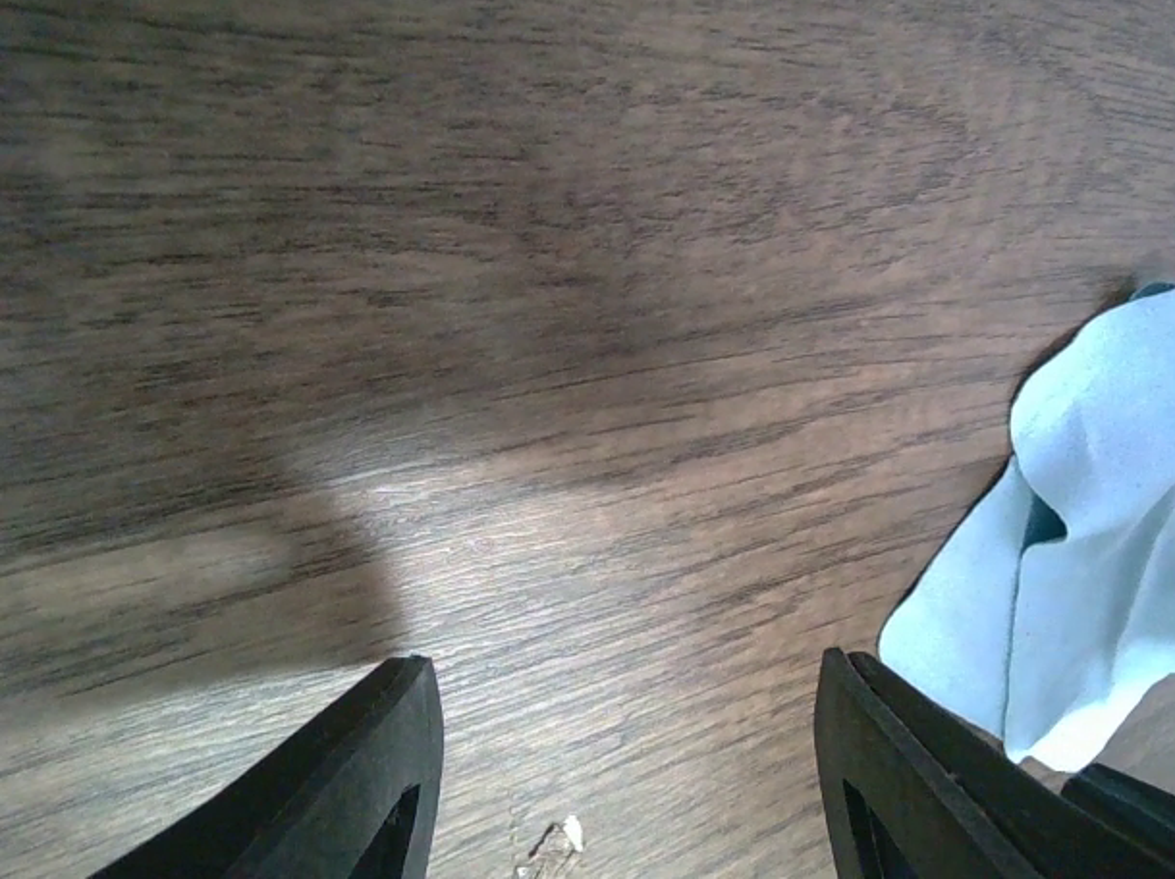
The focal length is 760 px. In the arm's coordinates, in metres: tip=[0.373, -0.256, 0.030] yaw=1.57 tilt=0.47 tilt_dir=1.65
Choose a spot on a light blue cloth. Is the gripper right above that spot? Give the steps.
Light blue cloth: pixel (1062, 600)
Going straight down, the gripper lands at: (562, 605)
Gap right in the picture ≈ 0.128 m
Gap up in the picture ≈ -0.042 m
Picture right, in the arm's axes = (cos(yaw), sin(yaw)) = (cos(1.57), sin(1.57)) = (0.001, 1.000)
Picture up, in the arm's axes = (-sin(yaw), cos(yaw)) = (-1.000, 0.001)
Move = gap right * picture right + gap up * picture up = 0.128 * (0.001, 1.000) + (-0.042) * (-1.000, 0.001) = (0.042, 0.128) m
Target = tip + move = (0.373, -0.256) + (0.042, 0.128) = (0.415, -0.128) m
Length of the move = sqrt(0.042^2 + 0.128^2) = 0.135 m
Lined up (within 0.02 m)? 0.135 >= 0.02, so no
